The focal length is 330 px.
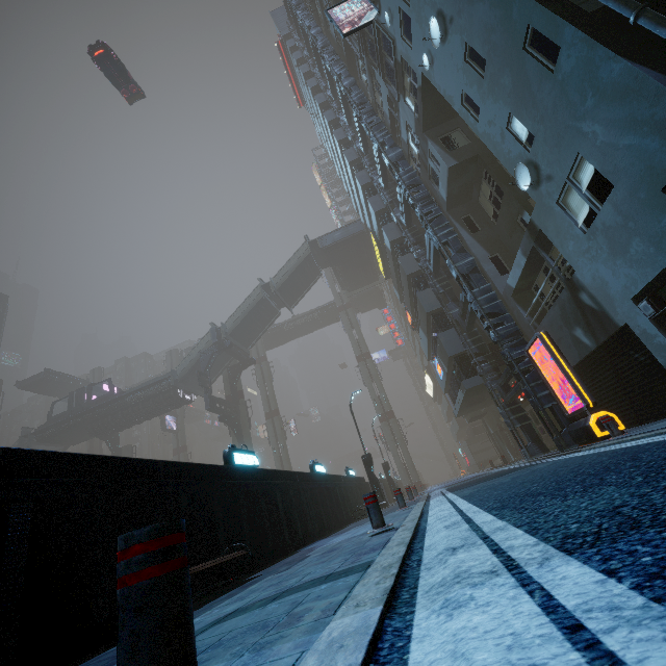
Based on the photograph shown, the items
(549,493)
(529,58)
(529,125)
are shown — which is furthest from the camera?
(529,125)

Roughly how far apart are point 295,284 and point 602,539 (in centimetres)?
3831

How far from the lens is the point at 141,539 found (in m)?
1.19

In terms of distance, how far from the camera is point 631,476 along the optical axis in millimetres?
2777

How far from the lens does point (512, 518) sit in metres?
2.71

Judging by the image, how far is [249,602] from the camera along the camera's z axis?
3.11 meters

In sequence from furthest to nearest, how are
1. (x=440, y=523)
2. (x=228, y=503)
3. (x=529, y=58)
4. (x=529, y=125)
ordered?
(x=529, y=125) > (x=529, y=58) > (x=228, y=503) > (x=440, y=523)

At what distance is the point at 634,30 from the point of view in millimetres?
6672

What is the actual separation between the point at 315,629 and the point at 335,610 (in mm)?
243

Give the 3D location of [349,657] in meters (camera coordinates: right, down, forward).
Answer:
(0.05, 1.10, 1.13)

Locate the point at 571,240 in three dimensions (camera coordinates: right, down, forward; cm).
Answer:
(708, -273, 988)

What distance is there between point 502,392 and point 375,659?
54.0 feet

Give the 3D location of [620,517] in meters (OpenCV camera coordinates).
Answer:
(1.49, 0.96, 1.72)

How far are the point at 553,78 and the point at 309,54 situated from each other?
107ft

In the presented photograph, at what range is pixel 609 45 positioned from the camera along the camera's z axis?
264 inches

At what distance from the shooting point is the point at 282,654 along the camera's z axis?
1.45 meters

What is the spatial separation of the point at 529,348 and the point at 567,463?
19.9 feet

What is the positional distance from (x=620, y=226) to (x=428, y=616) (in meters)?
10.0

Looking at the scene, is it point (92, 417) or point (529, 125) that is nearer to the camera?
point (529, 125)

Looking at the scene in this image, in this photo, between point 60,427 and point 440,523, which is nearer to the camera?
point 440,523

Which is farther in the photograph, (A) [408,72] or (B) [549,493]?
(A) [408,72]

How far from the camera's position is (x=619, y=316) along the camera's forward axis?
30.3 feet

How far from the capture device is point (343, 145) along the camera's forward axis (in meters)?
28.6
